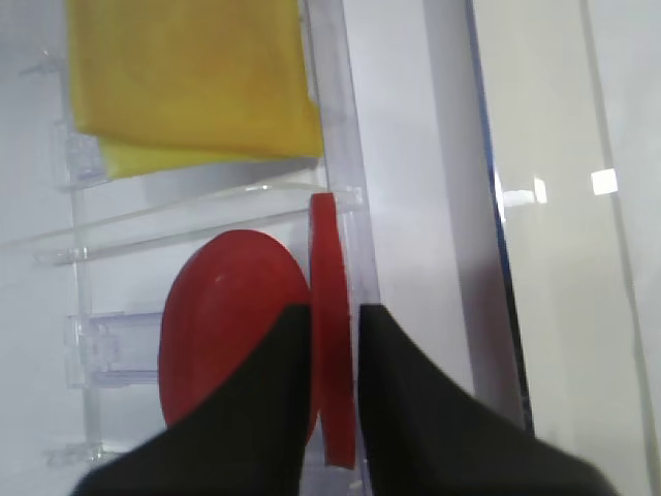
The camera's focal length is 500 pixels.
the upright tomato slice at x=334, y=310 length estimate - 6.9 centimetres
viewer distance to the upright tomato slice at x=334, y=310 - 11.4 centimetres
